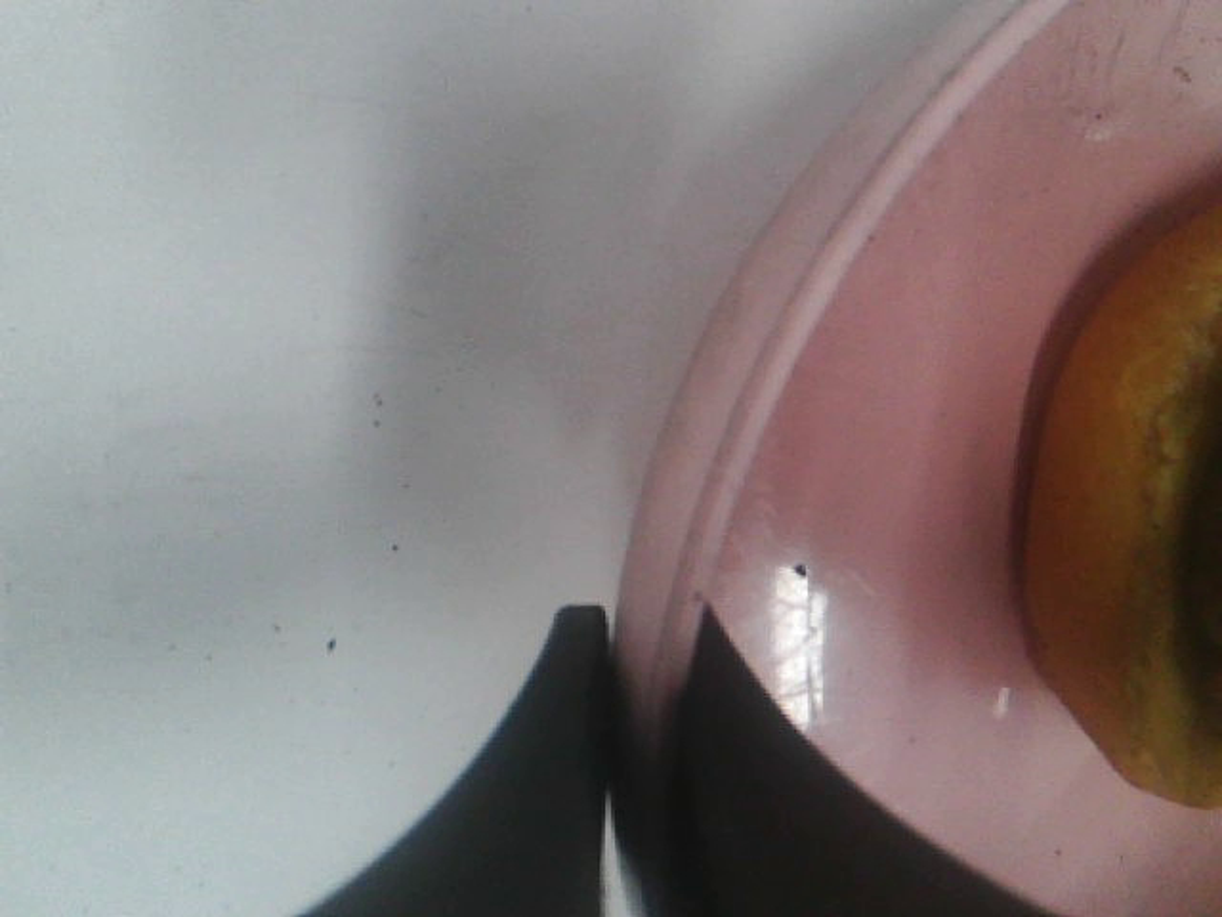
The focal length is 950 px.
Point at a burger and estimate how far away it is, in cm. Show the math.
Pixel: (1137, 554)
Opposite edges: (1120, 247), (1120, 772)
Span in pixels = 772 - 247 = 525 px
Actual span ≈ 7.6 cm
Depth = focal length * actual span / span in pixels = 950 * 7.6 / 525 = 13.8 cm
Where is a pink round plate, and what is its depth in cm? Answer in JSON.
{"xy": [898, 480], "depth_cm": 13.5}
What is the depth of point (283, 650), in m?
0.137
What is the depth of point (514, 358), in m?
0.141
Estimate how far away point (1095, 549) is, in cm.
13.4
